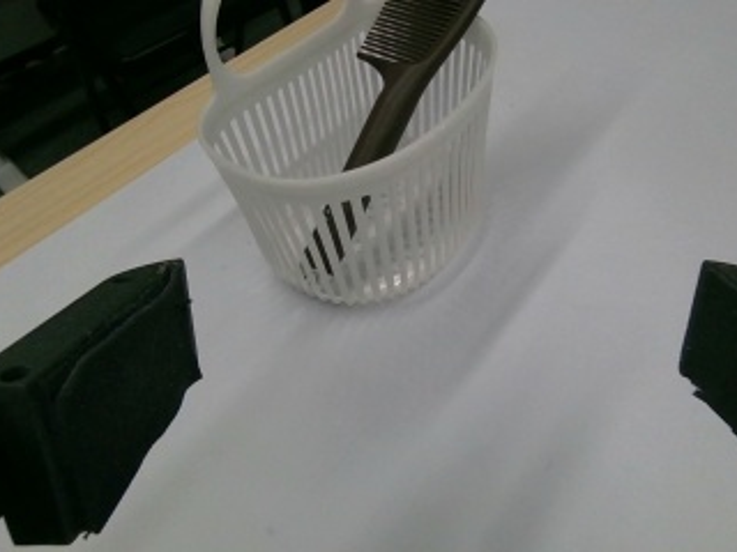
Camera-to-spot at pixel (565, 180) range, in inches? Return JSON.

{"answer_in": 11}

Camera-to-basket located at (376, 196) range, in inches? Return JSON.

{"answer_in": 7}

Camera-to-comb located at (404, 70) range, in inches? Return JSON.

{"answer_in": 9}

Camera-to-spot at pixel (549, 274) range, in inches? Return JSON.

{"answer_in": 10}

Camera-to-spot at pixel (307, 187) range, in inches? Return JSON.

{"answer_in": 7}

